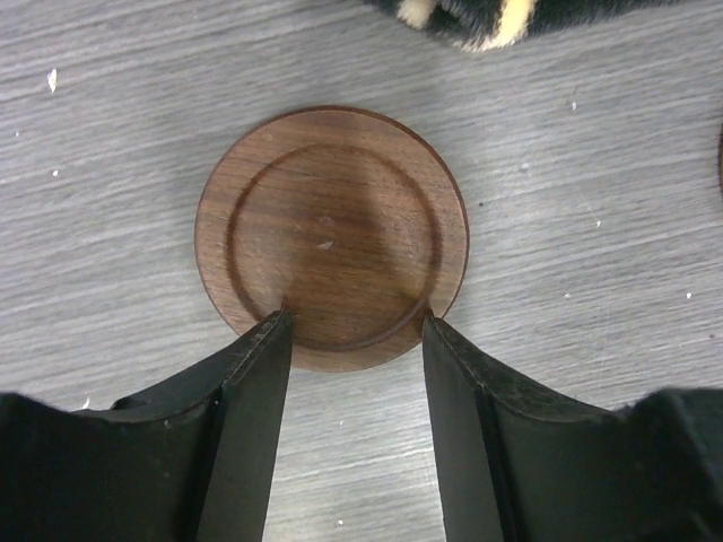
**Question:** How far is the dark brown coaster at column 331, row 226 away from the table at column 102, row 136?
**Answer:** ~3.1 inches

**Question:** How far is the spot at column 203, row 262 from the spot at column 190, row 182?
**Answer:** Best guess: 1.0 inches.

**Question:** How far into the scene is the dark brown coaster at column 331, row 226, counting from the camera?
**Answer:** Looks like 5.7 inches.

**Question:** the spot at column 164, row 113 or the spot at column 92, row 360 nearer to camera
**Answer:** The spot at column 164, row 113 is the nearer one.

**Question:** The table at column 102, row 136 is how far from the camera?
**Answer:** Maybe 5.5 inches.

